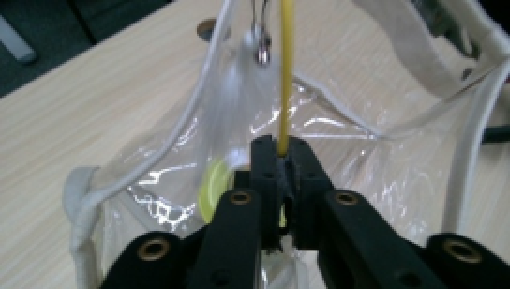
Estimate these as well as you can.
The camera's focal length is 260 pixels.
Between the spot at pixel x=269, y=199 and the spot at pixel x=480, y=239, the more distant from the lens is the spot at pixel x=480, y=239.
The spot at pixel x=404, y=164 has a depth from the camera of 31 cm.
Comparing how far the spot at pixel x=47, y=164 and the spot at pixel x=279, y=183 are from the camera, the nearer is the spot at pixel x=279, y=183.
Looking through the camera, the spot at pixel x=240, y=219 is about 6 cm away.
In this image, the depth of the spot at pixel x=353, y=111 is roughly 33 cm.
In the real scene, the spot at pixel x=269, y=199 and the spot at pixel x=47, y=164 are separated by 29 cm, point to point.
